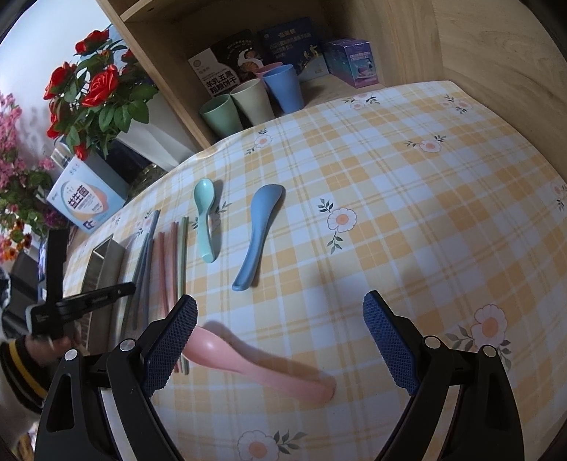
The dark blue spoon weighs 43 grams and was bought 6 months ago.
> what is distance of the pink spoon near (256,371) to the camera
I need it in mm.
approximately 157 millimeters
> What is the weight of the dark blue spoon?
The dark blue spoon weighs 43 grams.
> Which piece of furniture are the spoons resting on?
Table
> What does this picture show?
A black gripper is over a yellow-checked floral tablecloth with colourful spoons and sticks on it, with cups on a wooden shelf and red flowers behind.
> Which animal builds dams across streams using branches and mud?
Beavers build dams across streams.
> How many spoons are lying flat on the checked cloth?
Three spoons
